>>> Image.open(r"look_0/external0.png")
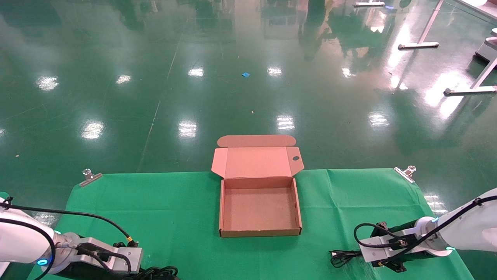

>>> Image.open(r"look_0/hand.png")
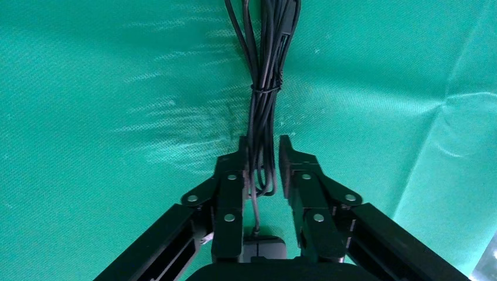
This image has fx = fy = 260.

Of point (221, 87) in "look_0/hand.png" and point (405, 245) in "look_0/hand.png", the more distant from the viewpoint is point (221, 87) in "look_0/hand.png".
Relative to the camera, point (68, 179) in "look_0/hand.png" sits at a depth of 150 millimetres.
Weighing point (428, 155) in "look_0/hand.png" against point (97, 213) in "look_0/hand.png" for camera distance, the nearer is point (97, 213) in "look_0/hand.png".
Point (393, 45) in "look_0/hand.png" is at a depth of 172 millimetres.
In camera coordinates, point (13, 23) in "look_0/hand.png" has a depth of 118 millimetres.
